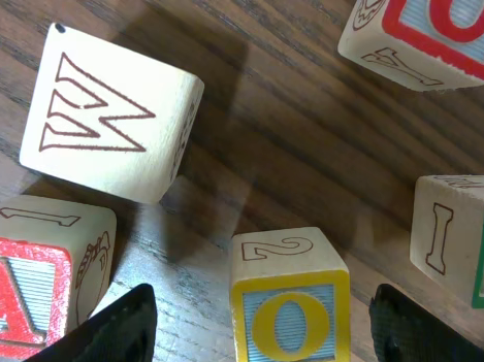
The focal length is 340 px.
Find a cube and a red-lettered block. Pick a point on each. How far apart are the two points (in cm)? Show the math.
Cube: pixel (289, 271), depth ≈ 8.0 cm
Red-lettered block: pixel (433, 42), depth ≈ 7.1 cm
Gap in the image plane ≈ 5.9 cm
Depth gap = 8.0 - 7.1 = 0.9 cm
Straight-line distance = √(gap in the image plane² + depth gap²) = √(5.9² + 0.9²) = 6.0 cm
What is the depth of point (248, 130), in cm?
10.1
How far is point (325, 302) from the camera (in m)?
0.081
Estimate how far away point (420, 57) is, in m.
0.074
